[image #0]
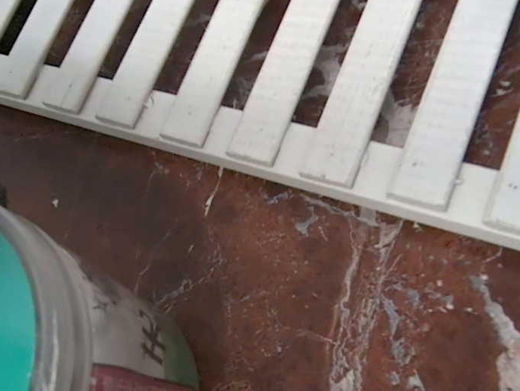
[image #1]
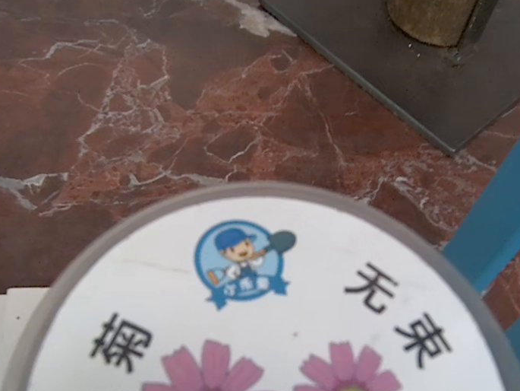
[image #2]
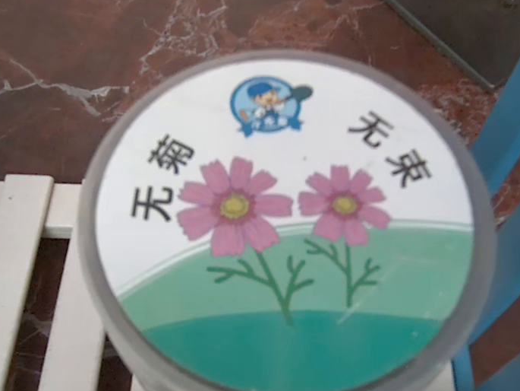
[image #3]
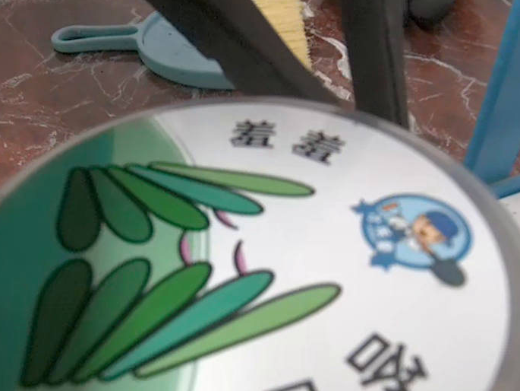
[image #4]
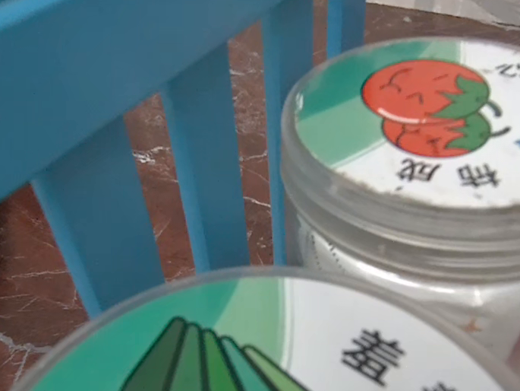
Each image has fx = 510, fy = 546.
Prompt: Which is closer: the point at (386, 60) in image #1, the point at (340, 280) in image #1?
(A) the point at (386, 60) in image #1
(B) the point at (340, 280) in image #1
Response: B

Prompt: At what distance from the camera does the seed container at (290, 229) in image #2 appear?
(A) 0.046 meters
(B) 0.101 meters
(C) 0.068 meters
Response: B

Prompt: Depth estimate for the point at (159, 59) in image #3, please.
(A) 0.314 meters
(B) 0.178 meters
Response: A

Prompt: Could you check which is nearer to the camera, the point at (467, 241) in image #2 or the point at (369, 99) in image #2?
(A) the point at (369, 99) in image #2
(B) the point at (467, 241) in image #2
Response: B

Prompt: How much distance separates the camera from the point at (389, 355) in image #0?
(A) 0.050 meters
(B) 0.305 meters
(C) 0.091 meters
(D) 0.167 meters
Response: D

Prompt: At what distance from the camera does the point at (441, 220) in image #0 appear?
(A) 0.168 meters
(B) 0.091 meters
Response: A

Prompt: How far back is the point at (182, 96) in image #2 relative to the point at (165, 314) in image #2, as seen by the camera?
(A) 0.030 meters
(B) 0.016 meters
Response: A

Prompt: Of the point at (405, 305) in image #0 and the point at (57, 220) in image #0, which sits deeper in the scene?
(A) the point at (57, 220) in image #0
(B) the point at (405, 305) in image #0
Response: A

